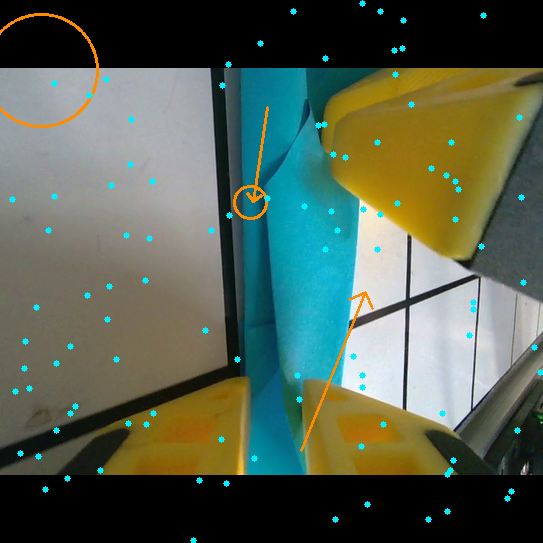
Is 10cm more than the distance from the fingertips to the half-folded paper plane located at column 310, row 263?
Yes
